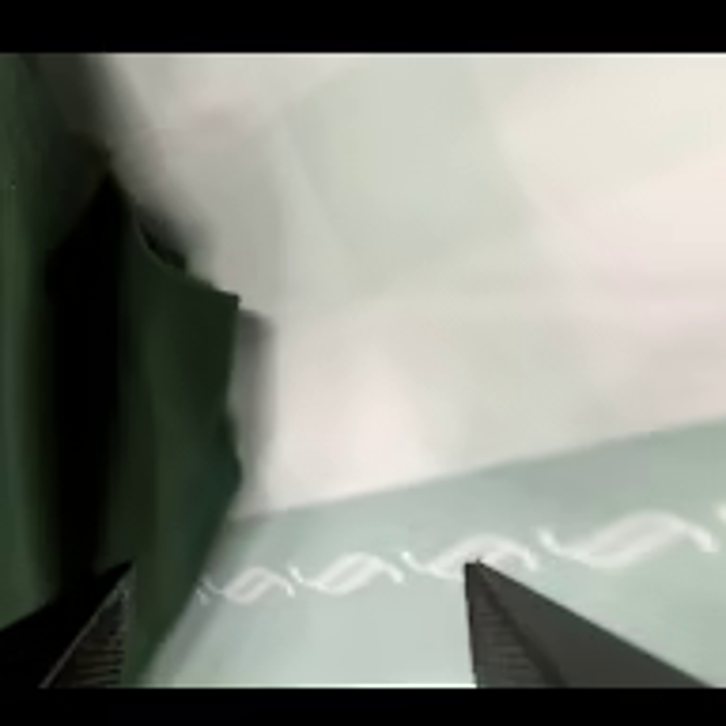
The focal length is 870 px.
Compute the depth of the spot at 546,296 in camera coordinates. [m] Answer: 0.169 m
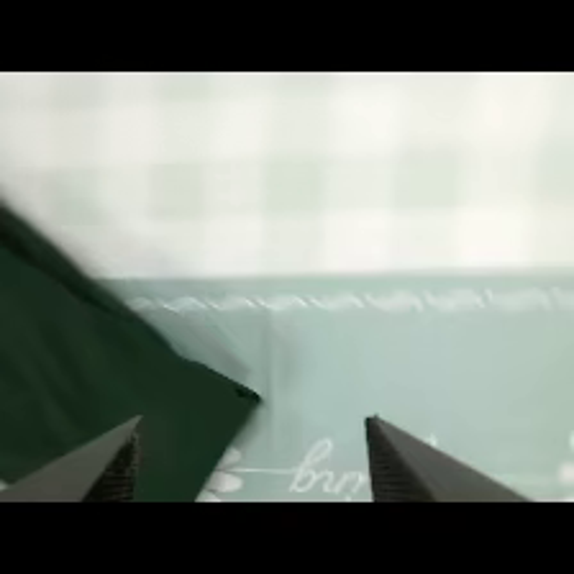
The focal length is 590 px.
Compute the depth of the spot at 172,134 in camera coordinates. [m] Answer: 0.396 m
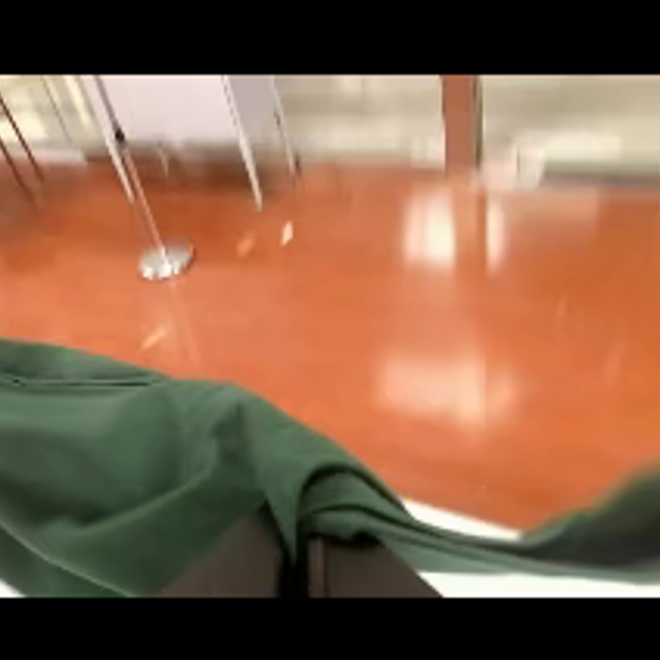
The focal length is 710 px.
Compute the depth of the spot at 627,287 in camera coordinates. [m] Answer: 1.081 m
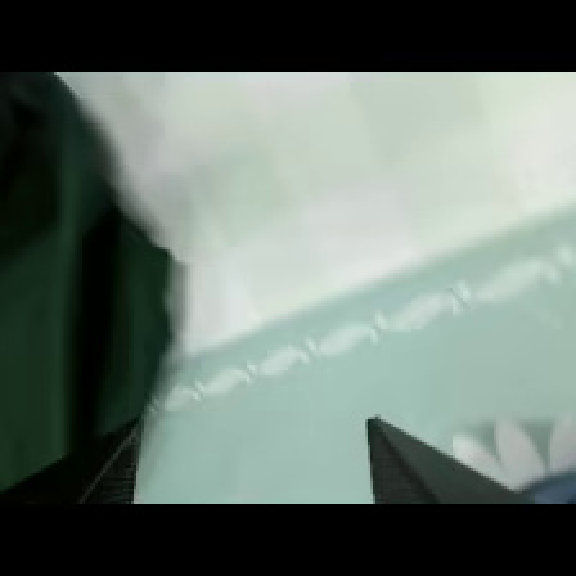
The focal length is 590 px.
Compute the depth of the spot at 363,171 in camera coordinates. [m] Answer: 0.239 m
